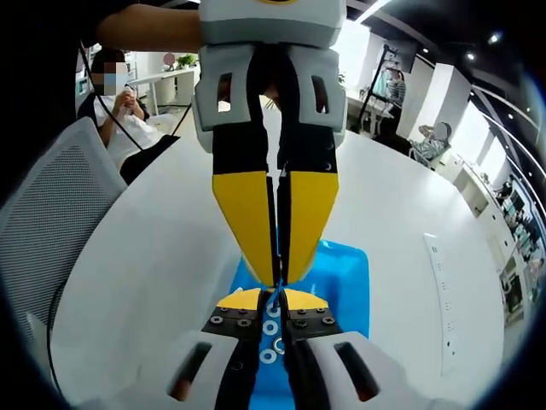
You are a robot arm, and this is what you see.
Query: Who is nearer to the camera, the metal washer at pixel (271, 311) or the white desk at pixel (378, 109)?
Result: The metal washer.
